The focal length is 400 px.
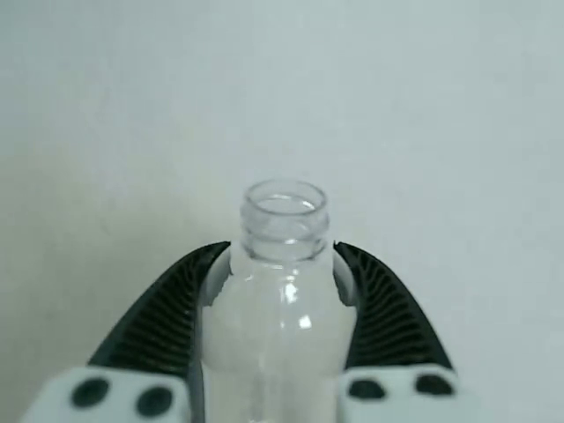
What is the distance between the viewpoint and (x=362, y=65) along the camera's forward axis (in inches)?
8.94

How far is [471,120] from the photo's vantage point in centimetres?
22.1

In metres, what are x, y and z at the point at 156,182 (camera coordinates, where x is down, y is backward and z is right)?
(-0.015, -0.212, -0.071)

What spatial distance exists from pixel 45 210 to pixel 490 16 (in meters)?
0.272

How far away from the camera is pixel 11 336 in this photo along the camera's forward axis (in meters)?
0.196

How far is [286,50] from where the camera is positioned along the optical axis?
0.228m

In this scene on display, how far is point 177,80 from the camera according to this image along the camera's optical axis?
8.81 inches

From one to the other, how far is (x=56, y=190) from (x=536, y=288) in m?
0.253

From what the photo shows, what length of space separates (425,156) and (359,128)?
0.128ft

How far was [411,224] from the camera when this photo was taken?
20.9cm

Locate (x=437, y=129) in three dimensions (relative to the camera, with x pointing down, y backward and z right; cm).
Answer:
(-4.6, -22.0, 8.1)

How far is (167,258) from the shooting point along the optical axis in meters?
0.203

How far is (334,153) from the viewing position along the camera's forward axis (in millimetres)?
217

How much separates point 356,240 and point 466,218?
59 mm

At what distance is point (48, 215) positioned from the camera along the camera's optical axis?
20.9cm

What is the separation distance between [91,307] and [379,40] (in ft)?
0.697

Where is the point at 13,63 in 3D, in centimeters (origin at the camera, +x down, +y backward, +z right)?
(-8.4, -22.5, -15.8)

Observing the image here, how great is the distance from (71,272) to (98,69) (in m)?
0.114
